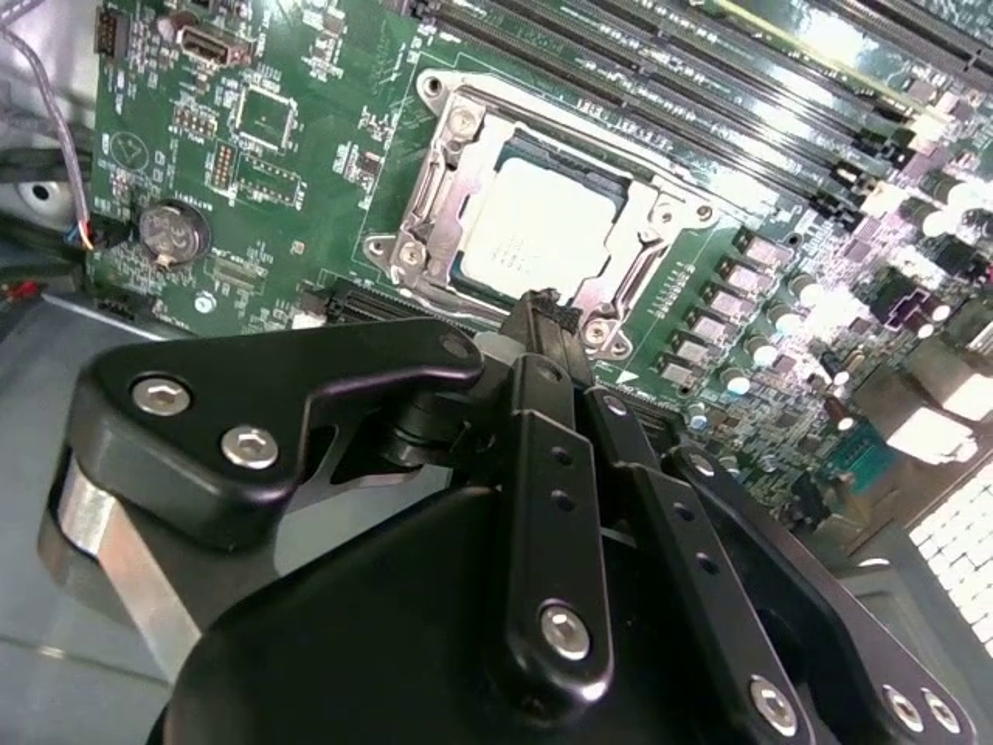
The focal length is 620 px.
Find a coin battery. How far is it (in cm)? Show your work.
Location: (172, 232)
Opposite edges: (158, 202), (188, 263)
Size in the image = sqrt((188 - 158)^2 + (263 - 202)^2) = 68 px
Real size ≈ 2.2 cm
Distance = focal length * real size / size in the image = 620 * 2.2 / 68 = 20.1 cm
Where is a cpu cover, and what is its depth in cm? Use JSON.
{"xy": [422, 208], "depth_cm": 19.6}
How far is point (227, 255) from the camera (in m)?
0.215
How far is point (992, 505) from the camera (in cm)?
19.4
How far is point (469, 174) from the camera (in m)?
0.189
